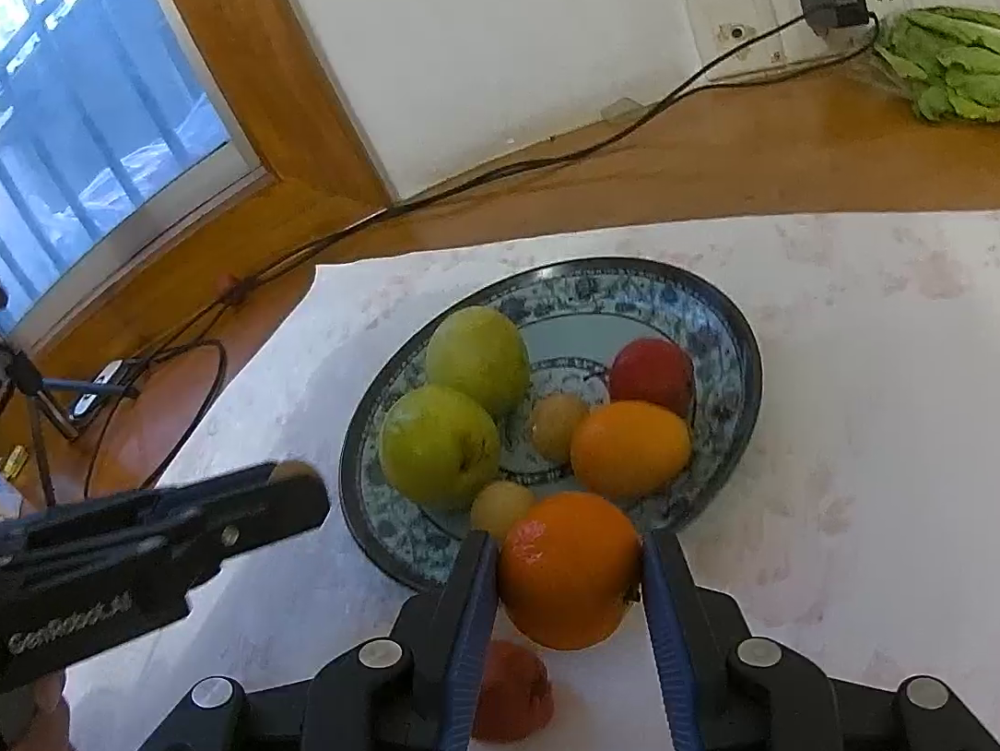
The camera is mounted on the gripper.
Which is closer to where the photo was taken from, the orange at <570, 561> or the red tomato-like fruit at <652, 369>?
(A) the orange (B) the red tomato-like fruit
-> (A)
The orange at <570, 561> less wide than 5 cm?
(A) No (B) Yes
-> (B)
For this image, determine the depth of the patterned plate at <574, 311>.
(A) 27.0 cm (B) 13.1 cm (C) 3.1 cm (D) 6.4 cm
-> (A)
